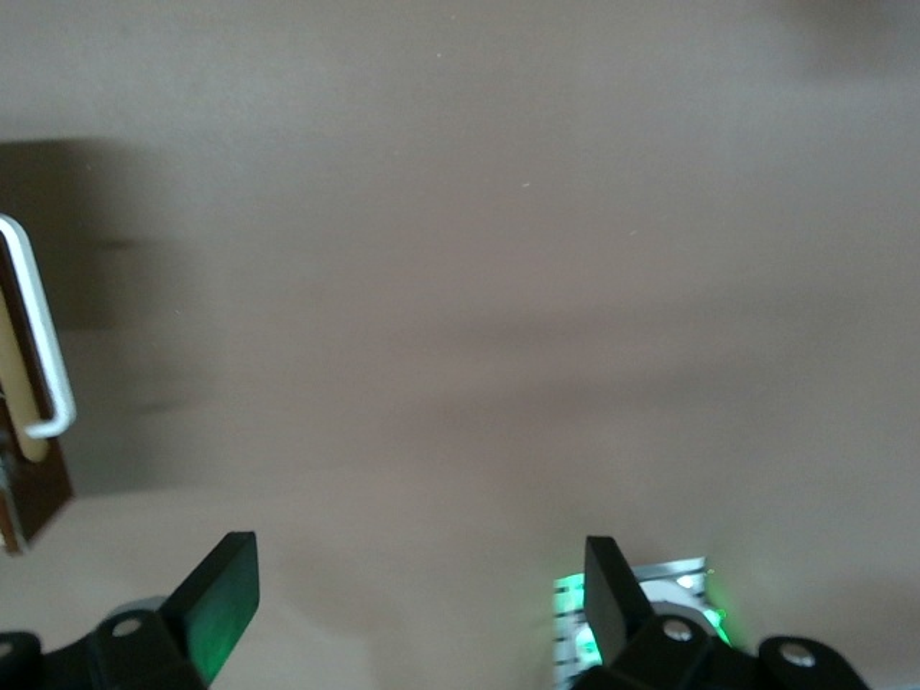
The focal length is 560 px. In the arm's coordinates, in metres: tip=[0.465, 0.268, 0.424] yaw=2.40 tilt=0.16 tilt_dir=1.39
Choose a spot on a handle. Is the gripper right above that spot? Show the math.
Handle: pixel (17, 240)
Going straight down, the gripper lands at: (411, 301)
Offset right in the picture ≈ -0.275 m
Offset up in the picture ≈ 0.078 m
Picture right, in the arm's axes = (cos(yaw), sin(yaw)) = (cos(2.40), sin(2.40)) = (-0.737, 0.675)
Picture up, in the arm's axes = (-sin(yaw), cos(yaw)) = (-0.675, -0.737)
Move = offset right × picture right + offset up × picture up = -0.275 × (-0.737, 0.675) + 0.078 × (-0.675, -0.737) = (0.150, -0.243) m
New position = tip + move = (0.465, 0.268) + (0.150, -0.243) = (0.615, 0.025) m
Distance to move = √(0.150² + (-0.243)²) = 0.286 m
Lined up (within 0.02 m)? 0.286 ≥ 0.02, so no
